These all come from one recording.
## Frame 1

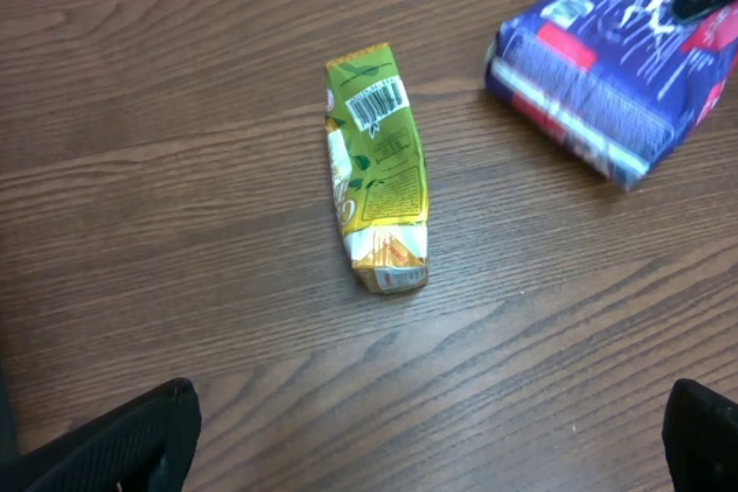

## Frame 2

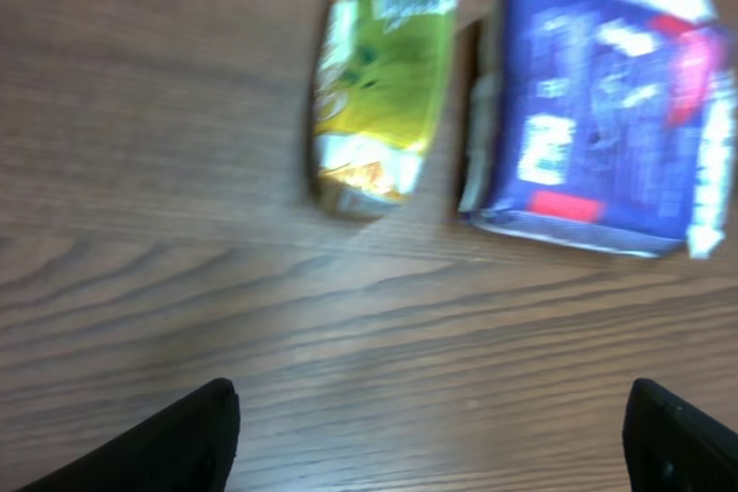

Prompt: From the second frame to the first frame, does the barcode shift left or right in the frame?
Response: left

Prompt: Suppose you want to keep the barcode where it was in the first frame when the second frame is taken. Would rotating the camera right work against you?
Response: no

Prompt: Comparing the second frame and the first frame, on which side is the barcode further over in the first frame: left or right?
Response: left

